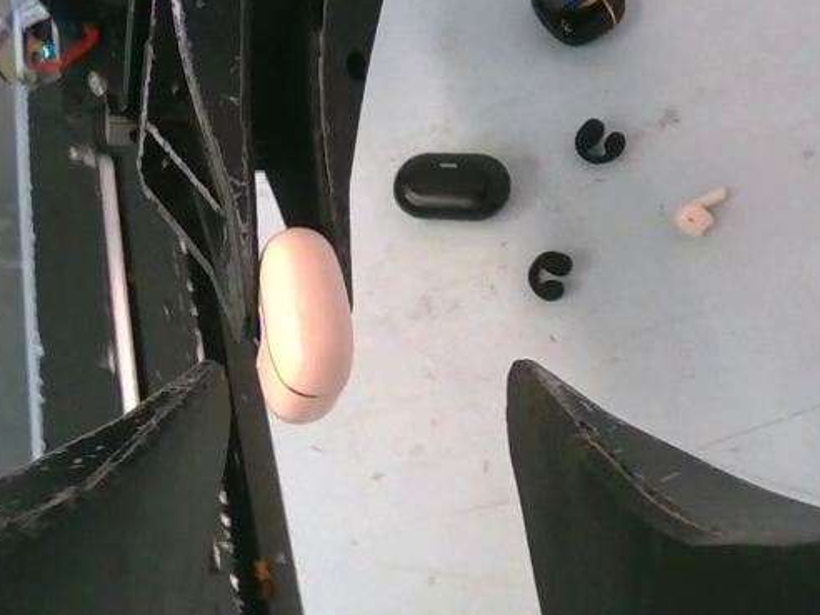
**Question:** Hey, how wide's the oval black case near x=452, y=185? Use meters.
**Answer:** About 0.037 m, judging by the image.

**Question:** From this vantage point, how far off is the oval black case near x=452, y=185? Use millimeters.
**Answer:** It's about 400 mm away.

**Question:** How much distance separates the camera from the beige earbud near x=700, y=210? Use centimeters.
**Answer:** Its depth is about 36.6 cm.

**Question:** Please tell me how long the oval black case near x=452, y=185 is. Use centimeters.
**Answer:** 6.6 cm end to end.

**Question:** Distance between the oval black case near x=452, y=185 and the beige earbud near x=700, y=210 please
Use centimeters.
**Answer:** Looks like 12.9 cm.

